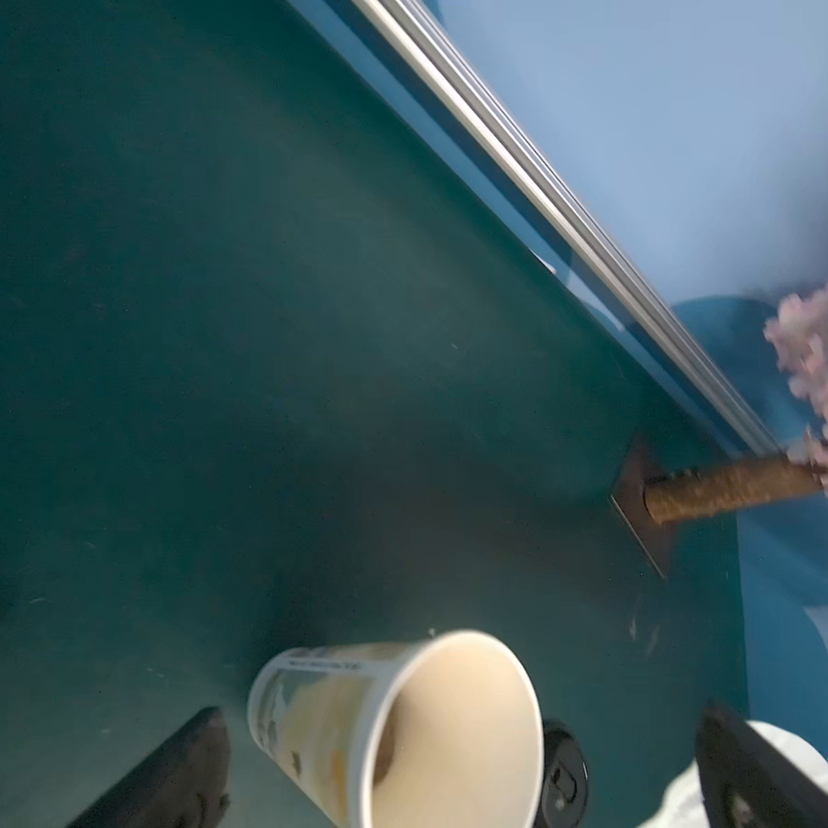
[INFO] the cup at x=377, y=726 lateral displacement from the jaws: 3.0cm left
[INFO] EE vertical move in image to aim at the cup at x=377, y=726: Down
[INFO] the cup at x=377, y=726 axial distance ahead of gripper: 3.5cm
